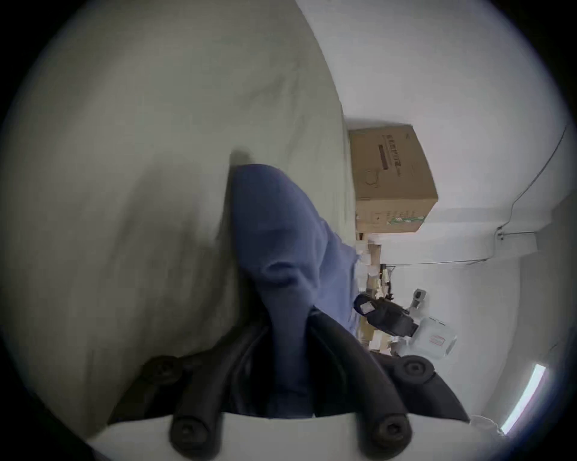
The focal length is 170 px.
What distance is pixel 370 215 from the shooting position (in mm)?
984

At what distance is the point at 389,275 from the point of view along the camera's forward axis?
2.71m

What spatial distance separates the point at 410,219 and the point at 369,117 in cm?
73.9

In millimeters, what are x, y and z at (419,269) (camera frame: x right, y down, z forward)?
(2412, 707, 2518)

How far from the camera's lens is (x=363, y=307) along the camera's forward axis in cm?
26.5

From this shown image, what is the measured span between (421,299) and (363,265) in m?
0.68

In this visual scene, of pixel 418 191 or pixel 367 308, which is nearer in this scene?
pixel 367 308

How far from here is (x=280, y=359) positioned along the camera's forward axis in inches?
2.70

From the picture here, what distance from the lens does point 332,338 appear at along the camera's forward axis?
0.208 feet

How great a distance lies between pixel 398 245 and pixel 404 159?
2208 mm

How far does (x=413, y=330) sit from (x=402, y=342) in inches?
1.27

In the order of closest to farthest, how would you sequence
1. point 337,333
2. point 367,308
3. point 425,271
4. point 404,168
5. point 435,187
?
point 337,333 → point 367,308 → point 435,187 → point 404,168 → point 425,271

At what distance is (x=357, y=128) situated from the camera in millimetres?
1020

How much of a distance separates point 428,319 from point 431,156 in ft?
4.96

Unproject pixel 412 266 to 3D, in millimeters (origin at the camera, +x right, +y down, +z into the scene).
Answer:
(2301, 652, 2592)

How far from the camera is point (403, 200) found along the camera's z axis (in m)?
0.77

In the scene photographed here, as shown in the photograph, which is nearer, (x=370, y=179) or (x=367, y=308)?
(x=367, y=308)

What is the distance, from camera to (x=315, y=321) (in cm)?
7.8

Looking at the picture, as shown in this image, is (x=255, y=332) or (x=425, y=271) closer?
(x=255, y=332)

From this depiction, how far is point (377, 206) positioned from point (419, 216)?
1.119 ft

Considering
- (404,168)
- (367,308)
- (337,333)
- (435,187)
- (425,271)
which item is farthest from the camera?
(425,271)

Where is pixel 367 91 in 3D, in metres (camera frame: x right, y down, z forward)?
(0.471, -0.836, 0.722)

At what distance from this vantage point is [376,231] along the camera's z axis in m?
1.20
